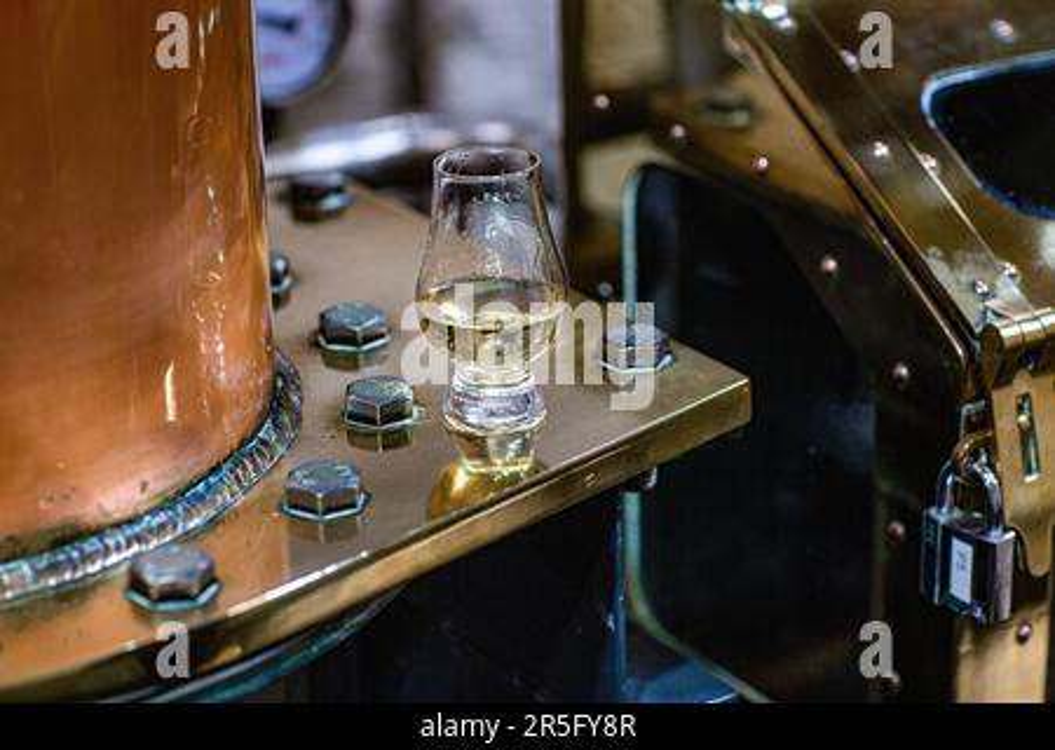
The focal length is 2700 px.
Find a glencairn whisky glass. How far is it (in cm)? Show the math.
Pixel: (491, 289)
Endpoints: (488, 148), (498, 462)
Apparent size = √((498 − 488)² + (462 − 148)²) = 314 px
Real size ≈ 12.8 cm
Distance = focal length × real size / apparent size = 2700 × 12.8 / 314 = 110.1 cm
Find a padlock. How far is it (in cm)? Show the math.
Pixel: (969, 549)
Endpoints: (967, 465), (981, 624)
Apparent size = √((981 − 967)² + (624 − 465)²) = 160 px
Real size ≈ 7.0 cm
Distance = focal length × real size / apparent size = 2700 × 7.0 / 160 = 118.1 cm
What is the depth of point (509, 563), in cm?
124.0
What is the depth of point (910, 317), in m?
1.190
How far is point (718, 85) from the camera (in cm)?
129.4
